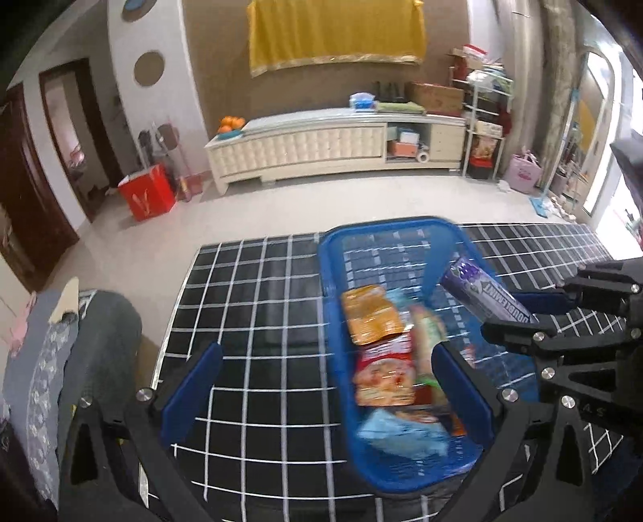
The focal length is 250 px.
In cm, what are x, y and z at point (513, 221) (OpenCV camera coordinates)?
(112.0, -28.2, 113.9)

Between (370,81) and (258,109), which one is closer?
(370,81)

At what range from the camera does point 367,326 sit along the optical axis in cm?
27.3

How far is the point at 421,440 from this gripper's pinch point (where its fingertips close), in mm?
142

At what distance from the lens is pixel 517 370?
24.6 cm

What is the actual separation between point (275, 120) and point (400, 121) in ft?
2.51

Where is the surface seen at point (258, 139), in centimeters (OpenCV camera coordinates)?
(-40.3, -77.2, 129.8)

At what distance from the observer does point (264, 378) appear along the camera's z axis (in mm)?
290

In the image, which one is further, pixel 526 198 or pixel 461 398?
pixel 526 198

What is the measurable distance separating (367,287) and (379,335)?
0.08 meters

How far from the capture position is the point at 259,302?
374 millimetres

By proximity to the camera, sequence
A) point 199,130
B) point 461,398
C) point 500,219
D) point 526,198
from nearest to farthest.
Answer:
point 461,398, point 500,219, point 526,198, point 199,130

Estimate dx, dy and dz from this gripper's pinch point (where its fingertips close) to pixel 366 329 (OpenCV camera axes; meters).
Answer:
(0.046, 0.033, 0.140)

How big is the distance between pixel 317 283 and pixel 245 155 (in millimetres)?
1306

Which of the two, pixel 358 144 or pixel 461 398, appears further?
pixel 358 144

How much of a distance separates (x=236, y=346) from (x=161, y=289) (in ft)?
3.16

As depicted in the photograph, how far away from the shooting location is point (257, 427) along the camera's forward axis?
0.800 feet

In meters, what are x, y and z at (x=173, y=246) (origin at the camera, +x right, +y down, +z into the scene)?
(-0.879, -0.127, 1.226)

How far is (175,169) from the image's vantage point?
1.56m

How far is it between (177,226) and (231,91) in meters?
1.02

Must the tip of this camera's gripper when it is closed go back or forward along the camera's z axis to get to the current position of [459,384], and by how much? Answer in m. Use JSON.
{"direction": "back", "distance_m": 0.053}

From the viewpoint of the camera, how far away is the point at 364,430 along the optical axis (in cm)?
17.5

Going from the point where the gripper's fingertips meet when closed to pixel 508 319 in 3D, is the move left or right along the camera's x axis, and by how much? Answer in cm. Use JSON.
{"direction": "right", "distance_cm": 11.7}

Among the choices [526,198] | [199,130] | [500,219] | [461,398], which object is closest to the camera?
[461,398]

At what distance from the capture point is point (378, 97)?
53.60 inches

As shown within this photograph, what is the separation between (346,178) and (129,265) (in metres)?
1.49

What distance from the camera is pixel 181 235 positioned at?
1.29 metres
